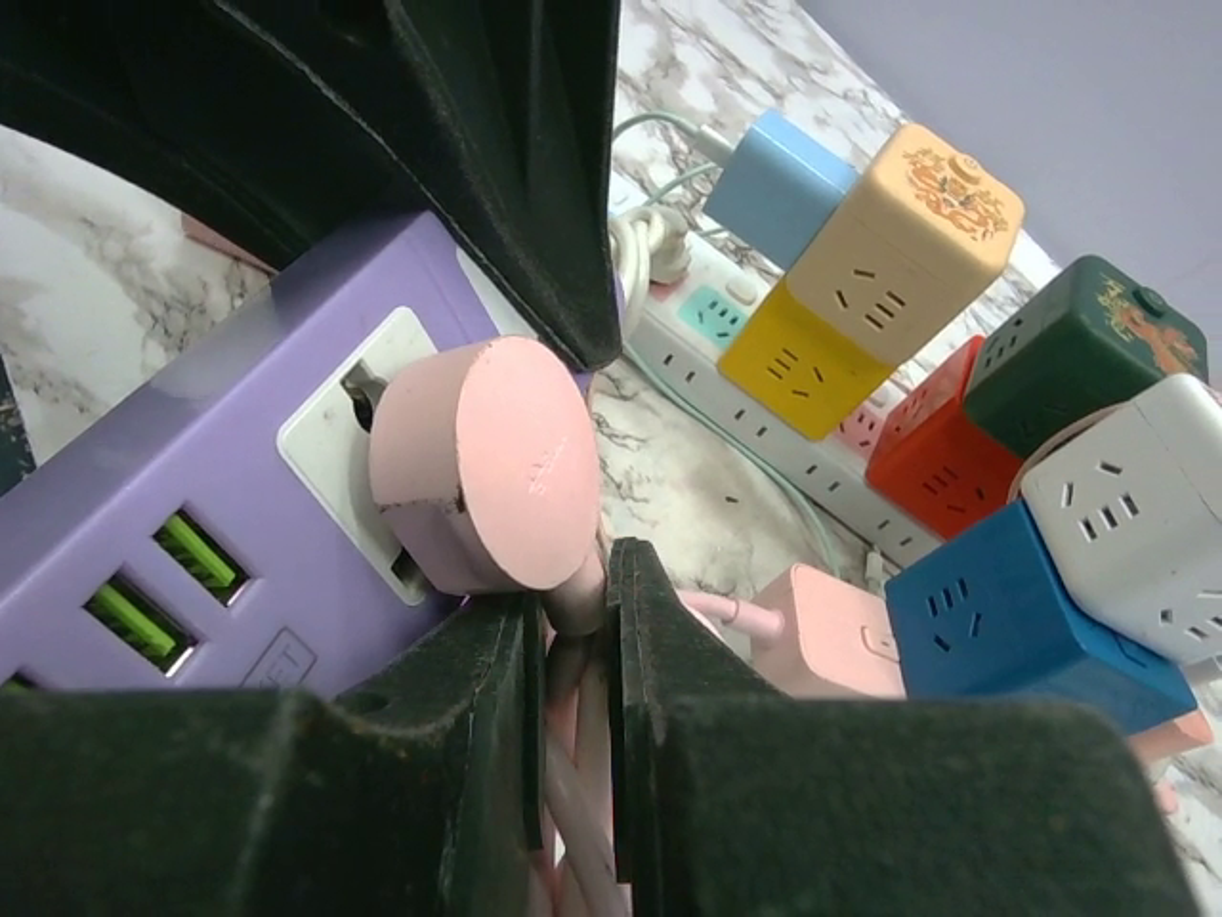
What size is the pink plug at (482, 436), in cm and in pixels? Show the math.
True size ≈ 3.4 cm
Edge pixels: (478, 344), (490, 590)
Size in the image = √((490 − 478)² + (590 − 344)²) = 246 px
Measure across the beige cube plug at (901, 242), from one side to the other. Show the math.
True size ≈ 5.6 cm
Edge pixels: (844, 198), (974, 298)
Size in the image = √((974 − 844)² + (298 − 198)²) = 164 px
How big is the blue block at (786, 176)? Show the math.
True size ≈ 4.3 cm
Edge pixels: (741, 239), (812, 140)
Size in the image = √((812 − 741)² + (239 − 140)²) = 122 px
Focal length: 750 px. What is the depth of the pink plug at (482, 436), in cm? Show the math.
Distance = focal length × true size ÷ size in the image = 750 × 3.4 ÷ 246 = 10.4 cm
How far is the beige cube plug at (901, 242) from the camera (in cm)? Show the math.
Distance = focal length × true size ÷ size in the image = 750 × 5.6 ÷ 164 = 25.6 cm
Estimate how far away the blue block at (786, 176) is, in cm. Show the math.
Distance = focal length × true size ÷ size in the image = 750 × 4.3 ÷ 122 = 26.4 cm
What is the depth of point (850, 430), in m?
0.359
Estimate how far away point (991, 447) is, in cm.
30.3
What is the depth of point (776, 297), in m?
0.305
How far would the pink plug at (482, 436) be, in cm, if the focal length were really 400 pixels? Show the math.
Distance = focal length × true size ÷ size in the image = 400 × 3.4 ÷ 246 = 5.5 cm
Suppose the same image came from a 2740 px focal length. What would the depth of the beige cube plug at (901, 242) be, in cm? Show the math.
Distance = focal length × true size ÷ size in the image = 2740 × 5.6 ÷ 164 = 93.6 cm
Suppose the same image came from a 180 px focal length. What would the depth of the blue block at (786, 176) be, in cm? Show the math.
Distance = focal length × true size ÷ size in the image = 180 × 4.3 ÷ 122 = 6.3 cm
